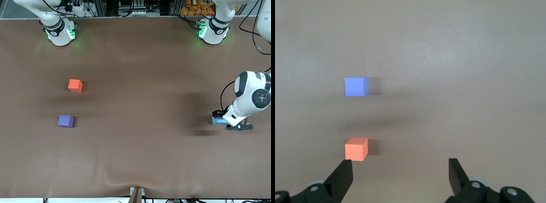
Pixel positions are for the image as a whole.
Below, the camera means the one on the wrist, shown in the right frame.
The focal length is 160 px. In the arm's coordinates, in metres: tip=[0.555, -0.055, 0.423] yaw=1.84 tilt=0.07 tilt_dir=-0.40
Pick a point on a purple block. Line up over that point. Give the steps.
Purple block: pixel (356, 86)
Going straight down, the gripper lands at: (412, 98)
Offset right in the image ≈ -0.175 m
Offset up in the image ≈ 0.049 m
Image right, in the arm's axes = (cos(yaw), sin(yaw)) = (cos(1.84), sin(1.84)) = (-0.266, 0.964)
Image up, in the arm's axes = (-sin(yaw), cos(yaw)) = (-0.964, -0.266)
Move = offset right × image right + offset up × image up = -0.175 × (-0.266, 0.964) + 0.049 × (-0.964, -0.266) = (-0.001, -0.182) m
New position = tip + move = (0.555, -0.055) + (-0.001, -0.182) = (0.554, -0.237) m
Length of the move = √((-0.001)² + (-0.182)²) = 0.182 m
Lined up already (within 0.02 m)? 0.182 ≥ 0.02, so no
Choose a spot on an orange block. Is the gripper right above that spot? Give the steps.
Orange block: pixel (356, 149)
Going straight down, the gripper lands at: (412, 98)
Offset right in the image ≈ -0.190 m
Offset up in the image ≈ -0.166 m
Image right, in the arm's axes = (cos(yaw), sin(yaw)) = (cos(1.84), sin(1.84)) = (-0.266, 0.964)
Image up, in the arm's axes = (-sin(yaw), cos(yaw)) = (-0.964, -0.266)
Move = offset right × image right + offset up × image up = -0.190 × (-0.266, 0.964) + (-0.166) × (-0.964, -0.266) = (0.211, -0.139) m
New position = tip + move = (0.555, -0.055) + (0.211, -0.139) = (0.766, -0.194) m
Length of the move = √(0.211² + (-0.139)²) = 0.253 m
Lined up (within 0.02 m)? 0.253 ≥ 0.02, so no
